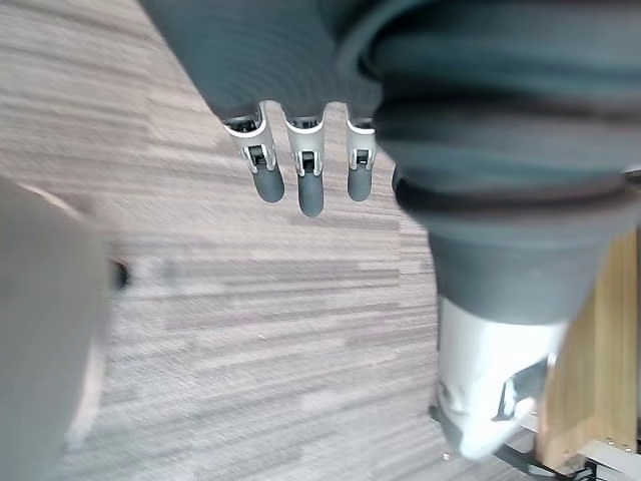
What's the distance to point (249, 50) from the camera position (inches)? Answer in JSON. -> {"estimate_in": 2.5}
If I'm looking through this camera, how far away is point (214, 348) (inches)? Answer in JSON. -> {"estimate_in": 20.0}
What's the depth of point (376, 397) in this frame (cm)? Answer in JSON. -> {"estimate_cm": 67.0}
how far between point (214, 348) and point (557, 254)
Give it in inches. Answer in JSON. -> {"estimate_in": 21.3}
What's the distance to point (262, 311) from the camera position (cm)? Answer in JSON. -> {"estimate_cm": 54.4}
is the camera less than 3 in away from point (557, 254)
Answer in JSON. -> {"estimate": true}
